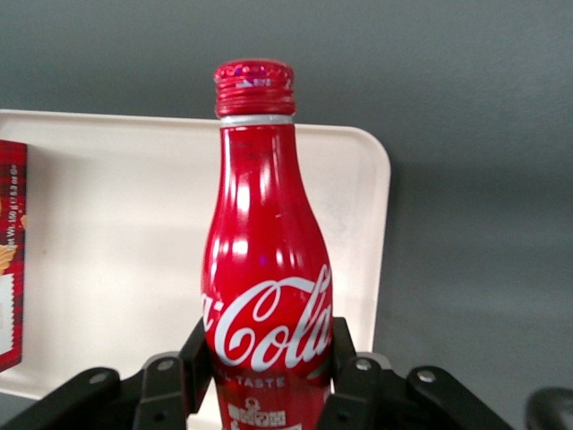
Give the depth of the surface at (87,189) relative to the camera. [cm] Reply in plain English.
Somewhere near 32.2cm.
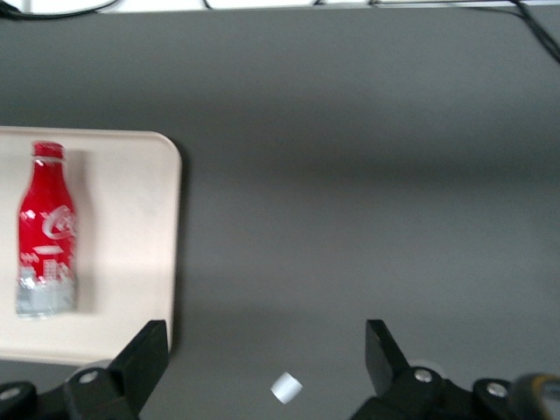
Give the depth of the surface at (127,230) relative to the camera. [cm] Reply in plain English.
Somewhere near 39.5cm.
